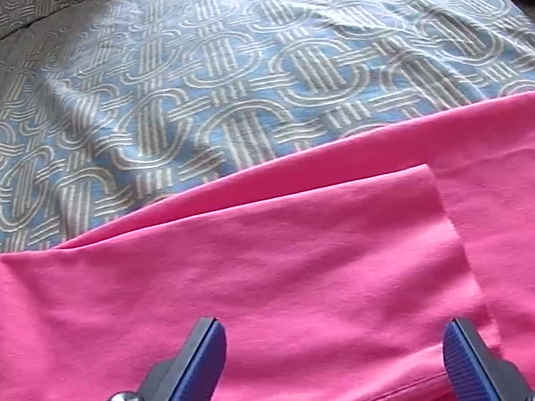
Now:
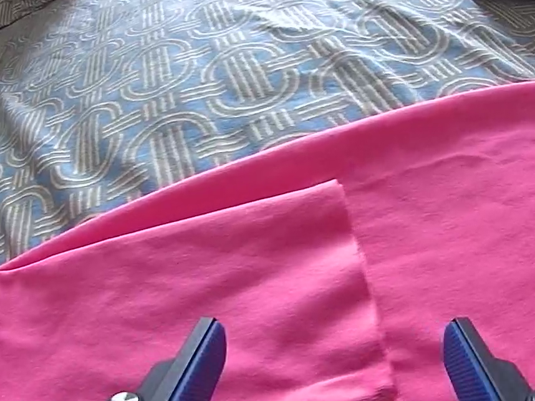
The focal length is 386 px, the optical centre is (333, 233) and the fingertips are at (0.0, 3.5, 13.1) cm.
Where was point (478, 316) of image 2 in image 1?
out of view
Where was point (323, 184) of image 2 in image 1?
[415, 168]
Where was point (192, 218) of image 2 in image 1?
[285, 197]
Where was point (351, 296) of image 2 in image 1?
[452, 268]
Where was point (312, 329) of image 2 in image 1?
[417, 299]
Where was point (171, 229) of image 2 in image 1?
[264, 206]
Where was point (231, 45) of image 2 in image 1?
[296, 39]
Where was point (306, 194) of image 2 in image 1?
[399, 176]
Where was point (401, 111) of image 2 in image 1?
[473, 106]
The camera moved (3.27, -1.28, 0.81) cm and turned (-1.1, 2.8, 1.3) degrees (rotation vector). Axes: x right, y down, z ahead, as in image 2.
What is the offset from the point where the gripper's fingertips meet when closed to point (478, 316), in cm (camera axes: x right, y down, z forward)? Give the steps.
Match in image 1: out of view, so can't triangulate
Depth ≈ 14.3 cm
Right of the camera ≈ 5.8 cm
Down from the camera ≈ 3.3 cm
Offset = (right, down, depth) − fingertips = (5.8, 3.3, 14.3) − (0.0, 3.5, 13.1) = (5.8, -0.2, 1.2) cm
If I closed now, would that point be between the fingertips? no
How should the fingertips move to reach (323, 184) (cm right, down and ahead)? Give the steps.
Match in image 1: (415, 168)
Lens distortion: small
Corrected for the turn = (415, 168) rotated by (1.1, -2.8, -1.3) degrees = (394, 159)
Parallax in x = 394 − 323 = 71 px
Pixels from centre = 394 − 333 = 61 px
Depth = (focal length × move right − pixels from centre × move ahead) ÷ parallax = (386 × 3.27 − 61 × 0.81) ÷ 71 = (1262.22 − 49.41) ÷ 71 = 1212.81 ÷ 71 = 17.1 cm
Right of the camera = (x − centre x) × depth ÷ focal length = (323 − 333) × 17.1 ÷ 386 = -0.4 cm
Down from the camera = (y − centre y) × depth ÷ focal length = (184 − 233) × 17.1 ÷ 386 = -2.2 cm
Offset = (right, down, depth) − fingertips = (-0.4, -2.2, 17.1) − (0.0, 3.5, 13.1) = (-0.4, -5.7, 4.0) cm
If I closed now, would that point be between the fingertips? no
